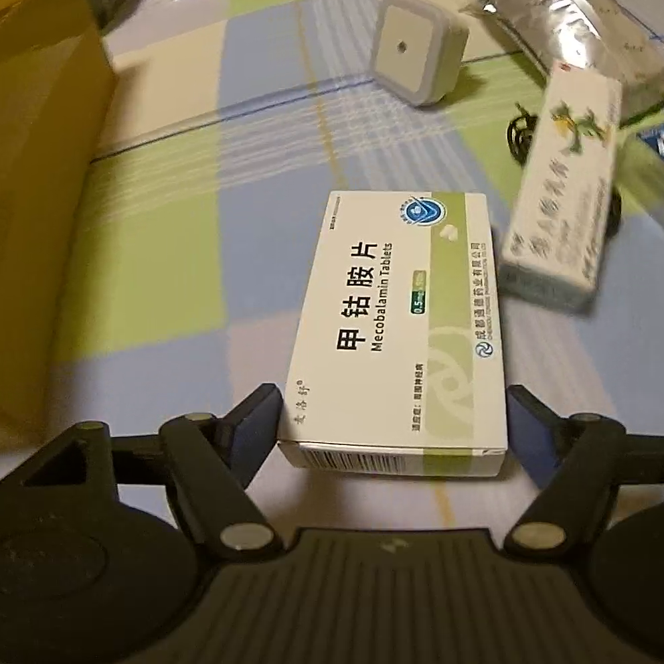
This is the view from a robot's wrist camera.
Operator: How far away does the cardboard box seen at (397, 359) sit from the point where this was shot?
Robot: about 151 mm
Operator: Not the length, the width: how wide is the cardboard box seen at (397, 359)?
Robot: about 65 mm
